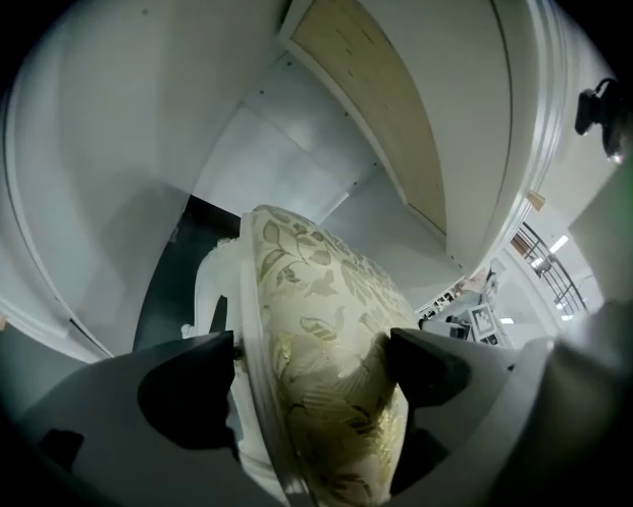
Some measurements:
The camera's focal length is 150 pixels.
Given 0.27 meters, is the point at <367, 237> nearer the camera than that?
no

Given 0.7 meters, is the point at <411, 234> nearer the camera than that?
yes

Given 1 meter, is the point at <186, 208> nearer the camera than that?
yes

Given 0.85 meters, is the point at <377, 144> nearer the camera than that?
yes

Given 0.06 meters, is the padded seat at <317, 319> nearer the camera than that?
no

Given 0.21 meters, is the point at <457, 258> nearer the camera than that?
no

